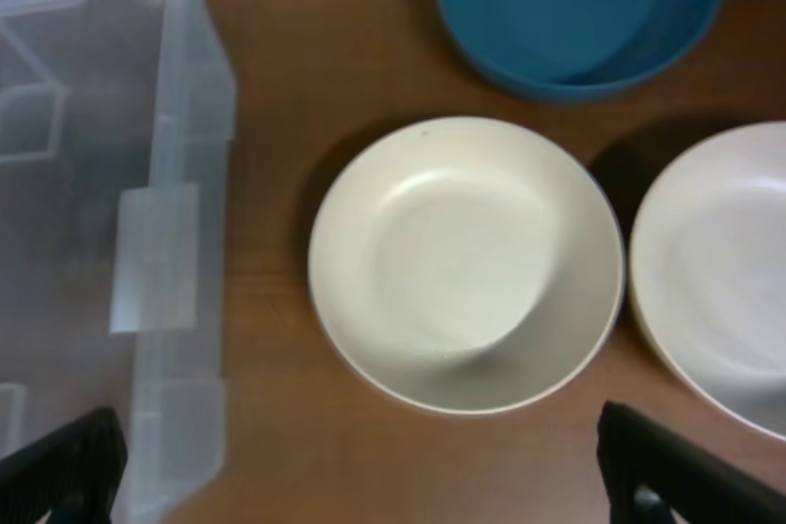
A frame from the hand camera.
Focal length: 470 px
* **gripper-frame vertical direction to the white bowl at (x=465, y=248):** down
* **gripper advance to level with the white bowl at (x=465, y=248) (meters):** 0.26
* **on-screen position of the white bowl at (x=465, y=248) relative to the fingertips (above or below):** above
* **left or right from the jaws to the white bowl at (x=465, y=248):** right
